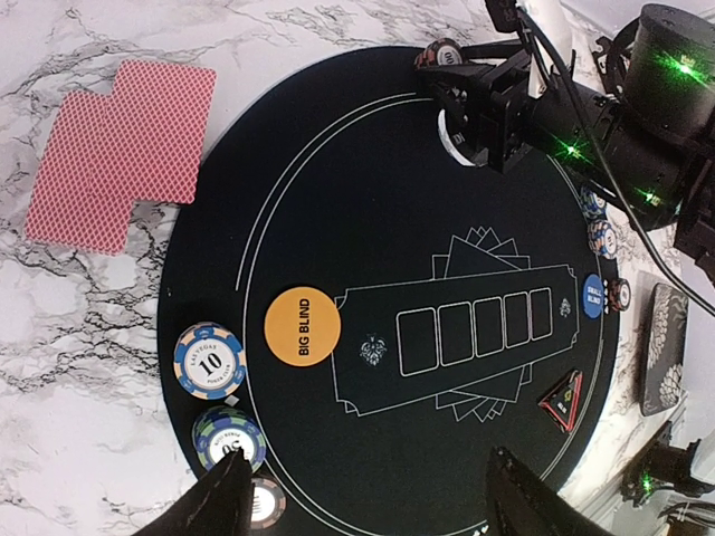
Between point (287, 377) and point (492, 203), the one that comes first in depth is point (287, 377).
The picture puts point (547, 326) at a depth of 33.2 centimetres.
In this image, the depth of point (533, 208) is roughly 32.9 centimetres.
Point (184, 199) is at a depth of 18.9 centimetres.
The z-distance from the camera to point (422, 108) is 27.9 centimetres.
